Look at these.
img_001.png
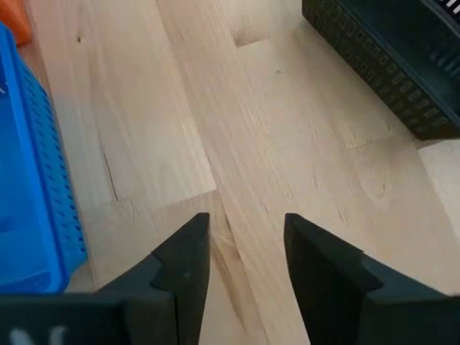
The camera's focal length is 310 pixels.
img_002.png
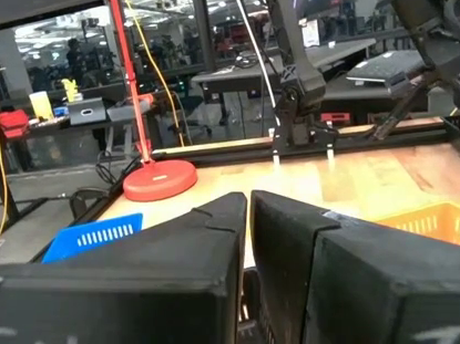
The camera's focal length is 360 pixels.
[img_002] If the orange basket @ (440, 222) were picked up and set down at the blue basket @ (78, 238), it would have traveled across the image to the left.
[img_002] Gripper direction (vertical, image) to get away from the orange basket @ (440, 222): up.
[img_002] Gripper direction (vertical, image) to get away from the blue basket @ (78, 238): up.
